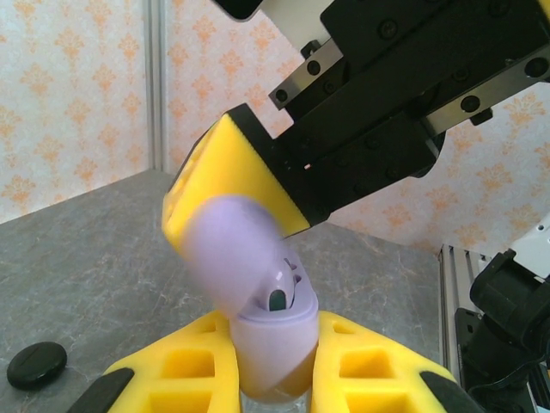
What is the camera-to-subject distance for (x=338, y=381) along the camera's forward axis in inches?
2.29

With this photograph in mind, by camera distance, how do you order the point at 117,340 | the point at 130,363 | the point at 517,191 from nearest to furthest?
the point at 130,363 < the point at 117,340 < the point at 517,191

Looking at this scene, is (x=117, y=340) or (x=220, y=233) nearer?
(x=220, y=233)

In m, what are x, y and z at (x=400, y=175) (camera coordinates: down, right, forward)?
(-0.012, 0.052, 0.134)

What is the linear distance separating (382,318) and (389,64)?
16.85 inches

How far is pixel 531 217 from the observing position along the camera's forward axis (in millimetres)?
615

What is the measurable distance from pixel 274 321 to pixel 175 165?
89.4 cm

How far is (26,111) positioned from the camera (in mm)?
588

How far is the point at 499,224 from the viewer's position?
641 millimetres

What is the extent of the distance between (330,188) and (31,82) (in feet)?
2.143

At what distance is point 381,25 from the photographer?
0.110 metres

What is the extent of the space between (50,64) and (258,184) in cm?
66.5

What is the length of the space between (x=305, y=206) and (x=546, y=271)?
0.322 m

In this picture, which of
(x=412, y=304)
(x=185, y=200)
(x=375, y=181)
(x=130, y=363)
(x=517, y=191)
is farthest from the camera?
(x=517, y=191)

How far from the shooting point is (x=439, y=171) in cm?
65.0

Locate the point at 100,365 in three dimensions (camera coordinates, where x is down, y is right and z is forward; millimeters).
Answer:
(168, -182, 357)

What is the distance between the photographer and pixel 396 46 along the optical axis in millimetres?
114

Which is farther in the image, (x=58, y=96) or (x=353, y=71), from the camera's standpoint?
(x=58, y=96)

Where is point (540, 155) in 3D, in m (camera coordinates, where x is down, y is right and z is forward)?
(-0.089, 0.465, 0.576)

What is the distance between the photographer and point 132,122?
2.683ft

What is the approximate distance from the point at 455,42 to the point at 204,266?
103 mm

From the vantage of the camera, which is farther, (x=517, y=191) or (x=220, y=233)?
(x=517, y=191)

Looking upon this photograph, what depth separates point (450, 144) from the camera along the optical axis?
0.626m
